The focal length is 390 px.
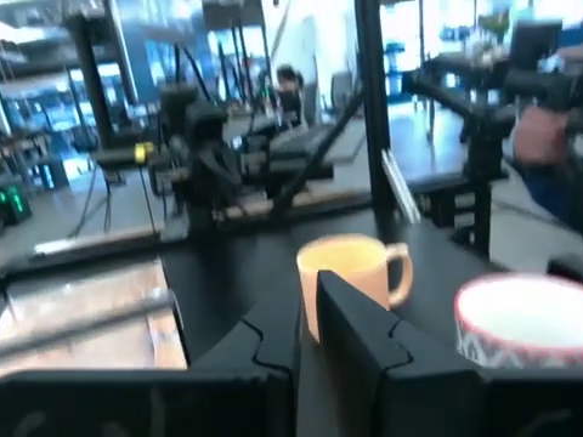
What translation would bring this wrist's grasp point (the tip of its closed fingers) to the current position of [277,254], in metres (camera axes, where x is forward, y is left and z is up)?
(0.534, 0.028, -0.039)

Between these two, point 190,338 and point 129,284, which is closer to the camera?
point 190,338

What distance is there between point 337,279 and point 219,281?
1.640ft

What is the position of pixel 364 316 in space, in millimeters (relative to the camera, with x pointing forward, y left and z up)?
(77, -14, -19)

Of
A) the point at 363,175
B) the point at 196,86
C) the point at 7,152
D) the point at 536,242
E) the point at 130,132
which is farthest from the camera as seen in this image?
the point at 7,152

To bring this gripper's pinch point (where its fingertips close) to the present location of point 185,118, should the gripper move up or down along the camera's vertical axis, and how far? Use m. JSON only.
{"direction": "up", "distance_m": 0.172}

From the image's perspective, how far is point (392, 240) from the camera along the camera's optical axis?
631 millimetres

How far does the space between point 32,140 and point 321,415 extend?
17.773ft

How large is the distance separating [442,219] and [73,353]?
0.738m

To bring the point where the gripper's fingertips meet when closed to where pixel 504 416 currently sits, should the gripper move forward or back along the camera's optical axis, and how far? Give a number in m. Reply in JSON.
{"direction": "back", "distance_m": 0.072}

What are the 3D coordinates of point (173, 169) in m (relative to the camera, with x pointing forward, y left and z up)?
(0.560, 0.171, 0.071)

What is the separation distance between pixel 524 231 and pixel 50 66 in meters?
5.185

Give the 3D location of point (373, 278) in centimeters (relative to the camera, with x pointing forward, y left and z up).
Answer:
(36.1, -7.4, -5.5)

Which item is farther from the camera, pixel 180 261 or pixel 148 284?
pixel 180 261

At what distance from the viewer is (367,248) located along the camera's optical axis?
0.404 meters

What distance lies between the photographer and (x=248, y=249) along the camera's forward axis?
0.677 meters

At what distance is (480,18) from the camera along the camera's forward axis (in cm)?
421.9

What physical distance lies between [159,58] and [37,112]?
437.0 cm

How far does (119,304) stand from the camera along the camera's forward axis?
0.470m

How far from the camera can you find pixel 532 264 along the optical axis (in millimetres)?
2254

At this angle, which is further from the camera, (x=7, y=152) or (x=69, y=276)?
(x=7, y=152)

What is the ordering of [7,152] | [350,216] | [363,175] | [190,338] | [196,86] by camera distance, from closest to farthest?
[190,338]
[196,86]
[350,216]
[363,175]
[7,152]

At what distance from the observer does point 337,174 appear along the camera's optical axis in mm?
956

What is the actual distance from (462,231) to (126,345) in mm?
734

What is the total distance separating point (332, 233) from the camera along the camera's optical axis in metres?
0.702

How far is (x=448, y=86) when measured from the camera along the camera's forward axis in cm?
87.5

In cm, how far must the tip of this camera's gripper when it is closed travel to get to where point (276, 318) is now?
3.6
